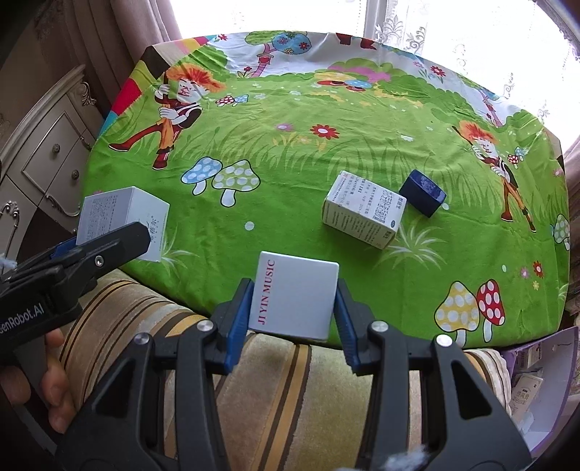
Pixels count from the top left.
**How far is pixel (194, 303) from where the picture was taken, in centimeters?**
Maybe 18.7 centimeters.

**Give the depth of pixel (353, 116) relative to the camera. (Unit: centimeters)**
It's 31.6 centimeters away.

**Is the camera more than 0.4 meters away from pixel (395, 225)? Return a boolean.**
False

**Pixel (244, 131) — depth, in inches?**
11.7 inches or so.

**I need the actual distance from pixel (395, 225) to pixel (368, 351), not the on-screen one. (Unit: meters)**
Best guess: 0.129 meters.

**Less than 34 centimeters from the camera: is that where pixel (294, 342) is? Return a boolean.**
True

